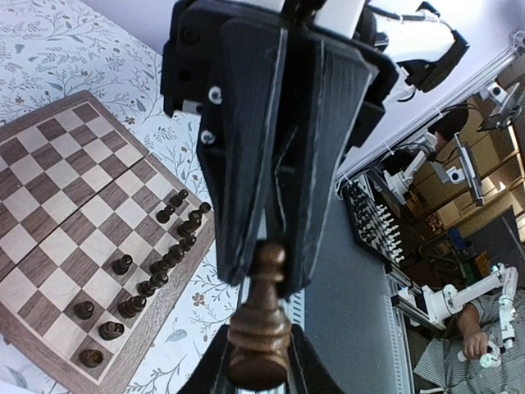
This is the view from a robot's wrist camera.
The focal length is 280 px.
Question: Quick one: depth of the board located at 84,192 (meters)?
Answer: It's 0.263 m away.

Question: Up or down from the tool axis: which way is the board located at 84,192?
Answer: To aim directly at the board located at 84,192, the end effector must shift, in its own frame, down.

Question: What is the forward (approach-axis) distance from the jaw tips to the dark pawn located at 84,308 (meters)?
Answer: 0.065 m from the fingertips.

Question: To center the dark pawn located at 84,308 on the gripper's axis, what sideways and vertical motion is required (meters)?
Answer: It's 0.145 m to the left and 0.078 m down.

